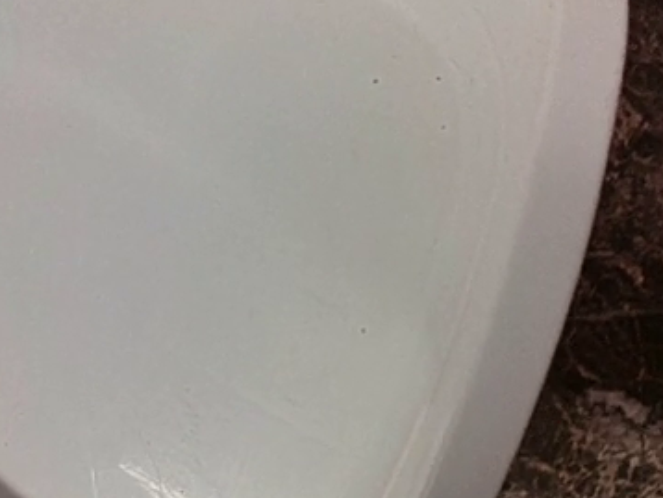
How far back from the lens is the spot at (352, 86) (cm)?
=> 15.6 centimeters
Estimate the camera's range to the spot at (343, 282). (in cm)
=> 15.6 centimeters
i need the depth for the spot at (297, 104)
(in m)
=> 0.161 meters
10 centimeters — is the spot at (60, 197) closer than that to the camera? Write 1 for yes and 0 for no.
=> 0
